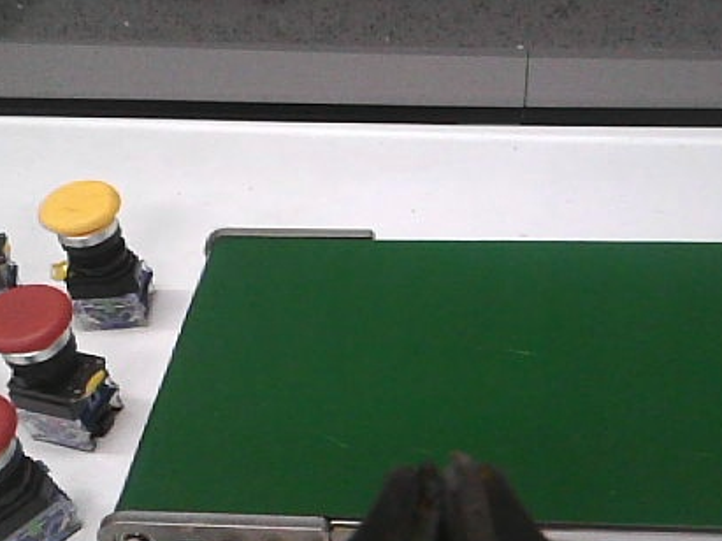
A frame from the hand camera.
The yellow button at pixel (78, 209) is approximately 0.037m in width.
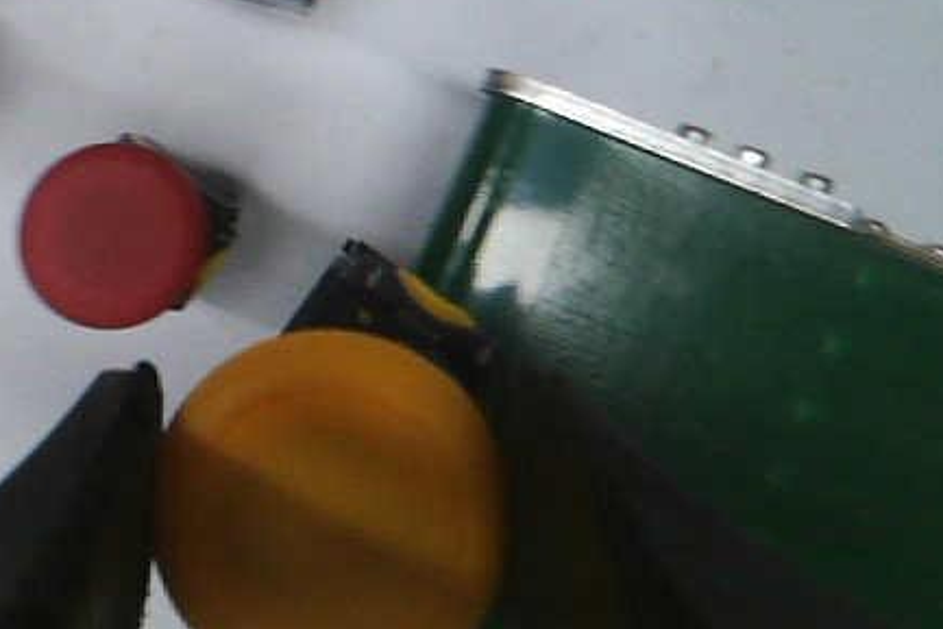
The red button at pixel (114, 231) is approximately 0.038m in width.
